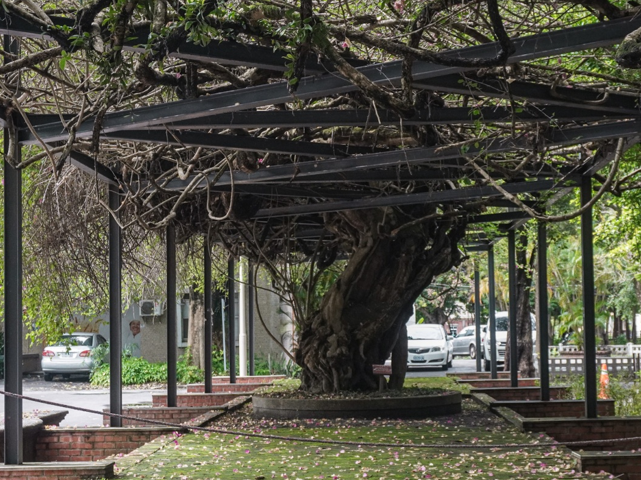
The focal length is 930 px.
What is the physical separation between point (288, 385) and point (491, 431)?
635cm

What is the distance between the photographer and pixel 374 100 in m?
6.90

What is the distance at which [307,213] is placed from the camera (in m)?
14.1

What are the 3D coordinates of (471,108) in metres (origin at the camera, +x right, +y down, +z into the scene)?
(1.39, -1.21, 8.54)

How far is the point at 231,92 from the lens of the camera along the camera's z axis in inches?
325

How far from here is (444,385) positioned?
18723 millimetres

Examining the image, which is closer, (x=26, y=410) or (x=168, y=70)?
(x=168, y=70)

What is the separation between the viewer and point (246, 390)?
18.5 m

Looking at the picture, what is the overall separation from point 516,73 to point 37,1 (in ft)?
13.0

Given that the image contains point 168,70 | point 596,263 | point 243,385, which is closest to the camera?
point 168,70

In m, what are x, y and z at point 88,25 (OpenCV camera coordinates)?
(-1.52, -1.40, 6.16)

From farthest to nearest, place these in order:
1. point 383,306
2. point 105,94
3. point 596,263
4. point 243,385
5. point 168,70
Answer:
point 596,263, point 243,385, point 383,306, point 168,70, point 105,94

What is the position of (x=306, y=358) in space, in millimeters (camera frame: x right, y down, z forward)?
(-226, 1924, 15011)

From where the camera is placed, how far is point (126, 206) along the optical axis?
13.5m

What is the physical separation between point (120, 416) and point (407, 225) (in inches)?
291

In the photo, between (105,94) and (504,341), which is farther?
(504,341)

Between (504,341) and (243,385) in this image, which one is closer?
(243,385)

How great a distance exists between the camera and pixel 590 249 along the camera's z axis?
11.4 meters

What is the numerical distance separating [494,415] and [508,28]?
6590mm

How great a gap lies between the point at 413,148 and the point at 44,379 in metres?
24.8

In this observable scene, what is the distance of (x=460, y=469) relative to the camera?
909 centimetres

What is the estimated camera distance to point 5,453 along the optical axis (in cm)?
853

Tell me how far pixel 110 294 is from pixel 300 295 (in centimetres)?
1186
